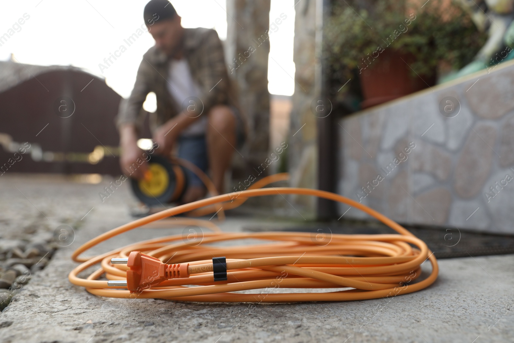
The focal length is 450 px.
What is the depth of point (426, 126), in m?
1.504
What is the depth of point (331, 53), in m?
1.772
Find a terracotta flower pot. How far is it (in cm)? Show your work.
Position in the image: (390, 78)
Edges: (361, 84), (434, 72)
Span in the image = √((434 − 361)² + (84 − 72)²) = 74 px
Actual span ≈ 28.3 cm
Distance from the camera = focal length × actual span / span in the image = 450 × 28.3 / 74 = 172.1 cm
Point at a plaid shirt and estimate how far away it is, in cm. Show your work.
Position in the image: (201, 73)
Edges: (118, 114), (223, 55)
Span in the image = √((223 − 118)² + (114 − 55)²) = 120 px
Actual span ≈ 56.6 cm
Distance from the camera = focal length × actual span / span in the image = 450 × 56.6 / 120 = 212.2 cm
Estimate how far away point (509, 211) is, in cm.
126.6
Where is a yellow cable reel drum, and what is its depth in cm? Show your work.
Position in the image: (160, 182)
Edges: (136, 196), (184, 170)
Span in the image = √((184 − 136)² + (196 − 170)²) = 55 px
Actual span ≈ 23.7 cm
Distance from the camera = focal length × actual span / span in the image = 450 × 23.7 / 55 = 193.9 cm
